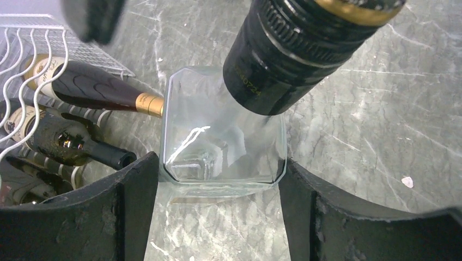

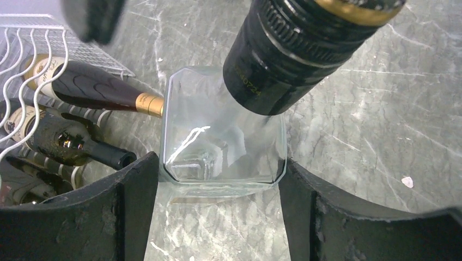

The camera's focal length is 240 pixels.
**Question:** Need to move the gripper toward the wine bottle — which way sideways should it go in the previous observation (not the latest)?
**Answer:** left

